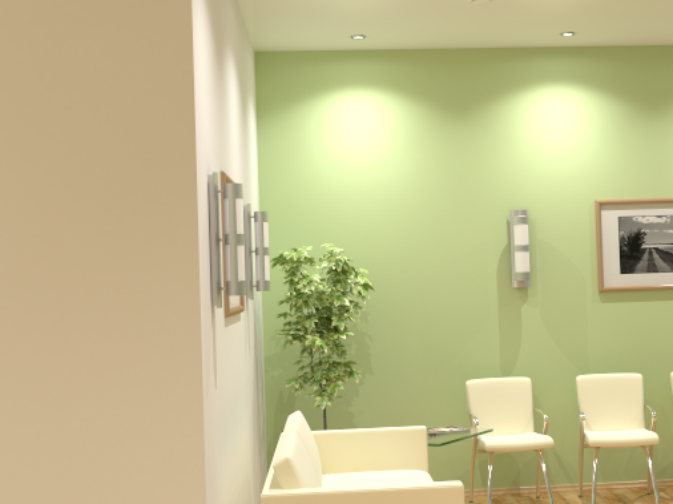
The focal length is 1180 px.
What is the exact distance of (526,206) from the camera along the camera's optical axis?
878 cm

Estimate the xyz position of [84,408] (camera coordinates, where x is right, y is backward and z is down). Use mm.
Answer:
(-963, -4648, 603)

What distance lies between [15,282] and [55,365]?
351mm

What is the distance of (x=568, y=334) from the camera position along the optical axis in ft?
28.7

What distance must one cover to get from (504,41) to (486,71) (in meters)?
0.30

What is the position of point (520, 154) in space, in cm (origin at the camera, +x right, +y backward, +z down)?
(139, -879, -73)

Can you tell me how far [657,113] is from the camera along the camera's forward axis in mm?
8802

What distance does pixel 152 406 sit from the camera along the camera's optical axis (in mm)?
4647

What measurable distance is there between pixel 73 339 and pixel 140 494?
0.65m

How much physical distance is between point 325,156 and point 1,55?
4.28 m

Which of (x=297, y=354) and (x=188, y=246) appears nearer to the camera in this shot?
(x=188, y=246)

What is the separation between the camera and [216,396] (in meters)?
5.15

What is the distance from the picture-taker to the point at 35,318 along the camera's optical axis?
465 cm

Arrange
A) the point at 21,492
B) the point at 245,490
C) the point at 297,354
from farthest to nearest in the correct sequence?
the point at 297,354
the point at 245,490
the point at 21,492

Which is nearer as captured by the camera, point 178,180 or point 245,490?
point 178,180

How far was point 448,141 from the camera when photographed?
28.8ft

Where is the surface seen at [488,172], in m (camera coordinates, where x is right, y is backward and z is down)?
(1.14, -8.79, -0.60)

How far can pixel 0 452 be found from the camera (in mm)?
4643

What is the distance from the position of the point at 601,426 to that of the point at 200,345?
4.62 metres

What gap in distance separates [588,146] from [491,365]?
1.80m

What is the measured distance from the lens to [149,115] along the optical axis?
4676mm

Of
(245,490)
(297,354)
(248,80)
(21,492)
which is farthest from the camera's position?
(297,354)

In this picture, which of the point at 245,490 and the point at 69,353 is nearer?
the point at 69,353
